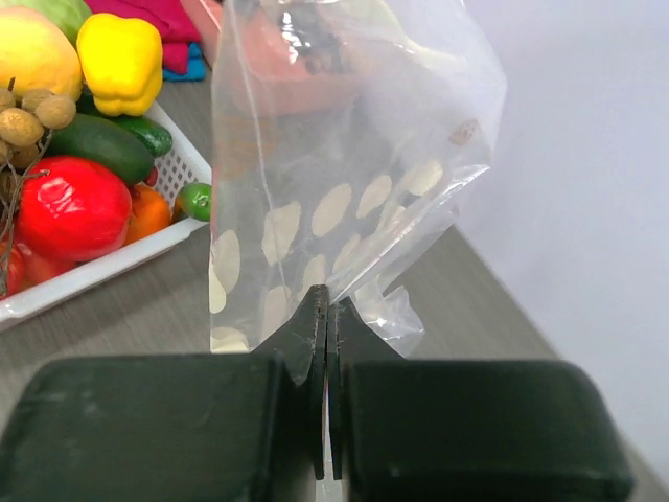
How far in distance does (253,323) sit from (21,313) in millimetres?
212

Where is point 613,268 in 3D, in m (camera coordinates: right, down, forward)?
(0.370, 0.024, 0.542)

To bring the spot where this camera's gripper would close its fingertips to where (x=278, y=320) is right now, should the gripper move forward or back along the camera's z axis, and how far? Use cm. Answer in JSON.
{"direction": "forward", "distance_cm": 2.2}

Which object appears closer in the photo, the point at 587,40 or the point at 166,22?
the point at 587,40

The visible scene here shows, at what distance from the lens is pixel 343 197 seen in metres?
0.16

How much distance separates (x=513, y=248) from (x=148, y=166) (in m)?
0.53

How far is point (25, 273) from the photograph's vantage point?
29.9 centimetres

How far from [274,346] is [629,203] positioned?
0.57m

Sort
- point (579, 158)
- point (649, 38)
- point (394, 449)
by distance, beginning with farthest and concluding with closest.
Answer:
point (579, 158) > point (649, 38) > point (394, 449)

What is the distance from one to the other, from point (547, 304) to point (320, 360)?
0.64 meters

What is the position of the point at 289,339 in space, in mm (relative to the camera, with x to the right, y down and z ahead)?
(-11, 21, 95)

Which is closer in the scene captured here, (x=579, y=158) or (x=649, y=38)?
(x=649, y=38)

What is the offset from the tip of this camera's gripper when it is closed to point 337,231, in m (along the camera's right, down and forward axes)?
(0.003, -0.025, 0.013)

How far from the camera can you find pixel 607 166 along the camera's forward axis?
1.666ft

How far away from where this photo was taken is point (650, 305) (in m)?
0.52

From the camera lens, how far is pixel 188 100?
1.967 feet

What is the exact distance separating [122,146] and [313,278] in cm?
27.1

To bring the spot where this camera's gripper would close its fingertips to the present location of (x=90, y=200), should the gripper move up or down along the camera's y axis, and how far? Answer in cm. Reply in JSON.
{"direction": "up", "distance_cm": 5.5}

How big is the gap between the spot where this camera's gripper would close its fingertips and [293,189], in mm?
45

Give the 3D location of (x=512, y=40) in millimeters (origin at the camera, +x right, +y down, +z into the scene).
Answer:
(235, -280, 540)

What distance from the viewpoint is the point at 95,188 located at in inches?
11.81

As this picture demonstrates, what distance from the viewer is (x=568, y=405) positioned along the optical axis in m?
0.03

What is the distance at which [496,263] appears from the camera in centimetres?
67.3

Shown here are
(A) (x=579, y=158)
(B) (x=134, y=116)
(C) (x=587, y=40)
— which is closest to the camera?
(B) (x=134, y=116)

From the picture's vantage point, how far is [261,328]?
6.85 inches

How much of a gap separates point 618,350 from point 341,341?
633 mm

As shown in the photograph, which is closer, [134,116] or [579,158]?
[134,116]
